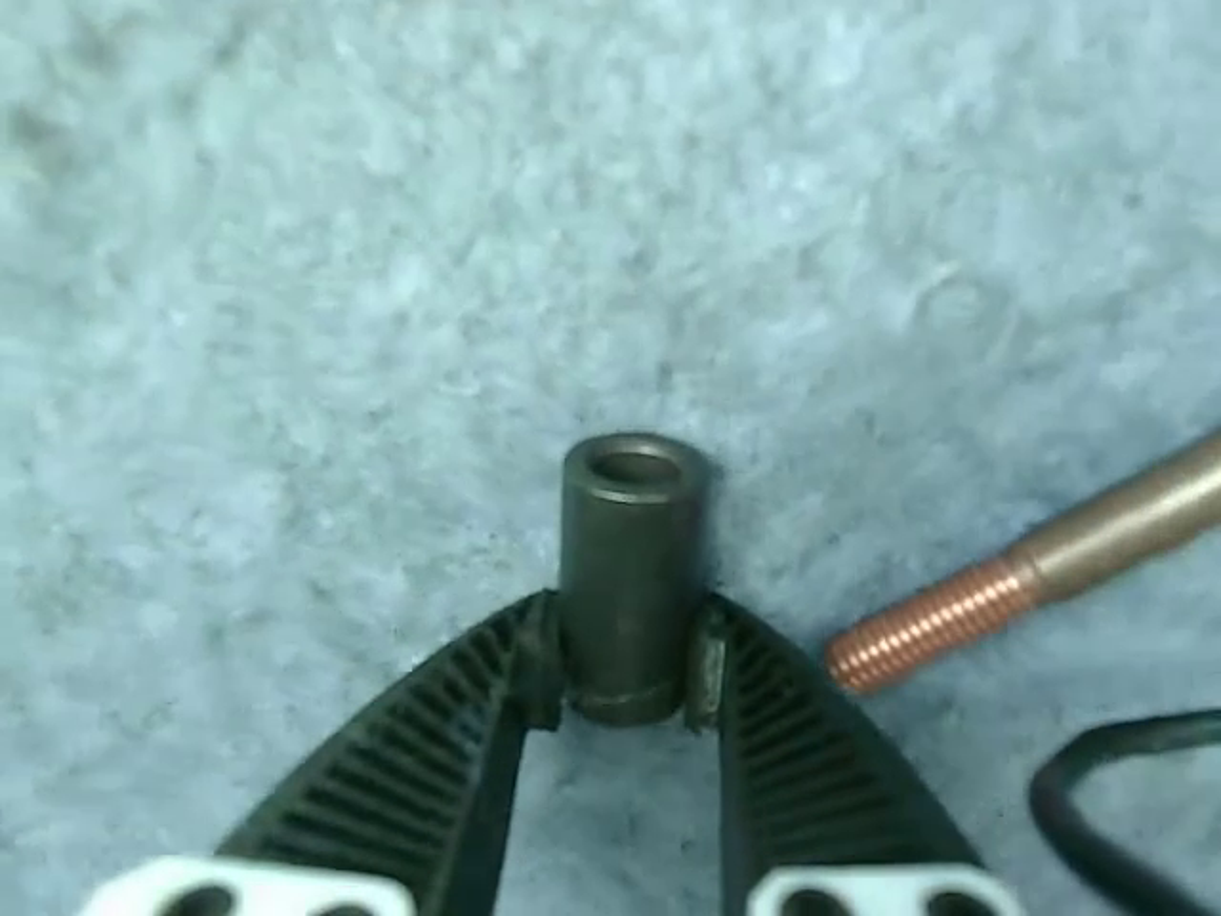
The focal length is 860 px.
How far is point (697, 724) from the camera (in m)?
0.107
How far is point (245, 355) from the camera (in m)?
0.108
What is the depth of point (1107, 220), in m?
0.095
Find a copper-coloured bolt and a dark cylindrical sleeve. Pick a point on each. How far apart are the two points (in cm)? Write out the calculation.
Copper-coloured bolt: at (1023, 577), depth ~ 10.6 cm
Dark cylindrical sleeve: at (632, 565), depth ~ 9.8 cm
Offset across the image ~ 4.8 cm
Depth offset = 10.6 - 9.8 = 0.8 cm
Distance = sqrt(offset across the image**2 + depth offset**2) = sqrt(4.8**2 + 0.8**2) = 4.9 cm
